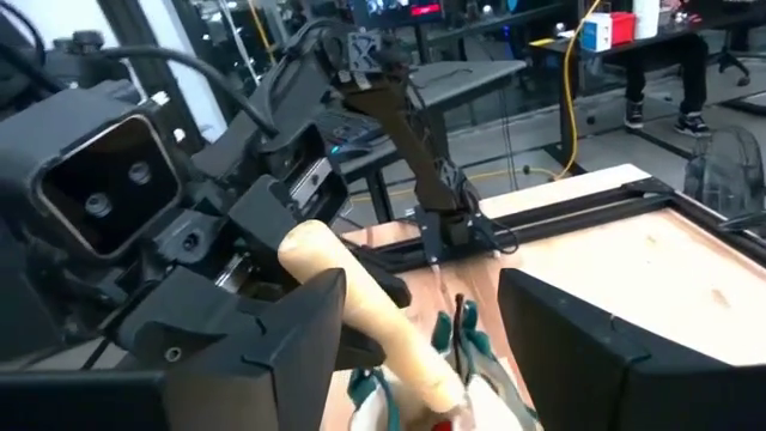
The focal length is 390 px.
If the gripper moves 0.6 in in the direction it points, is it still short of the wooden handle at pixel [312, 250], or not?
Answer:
Yes.
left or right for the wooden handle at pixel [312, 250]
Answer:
Left.
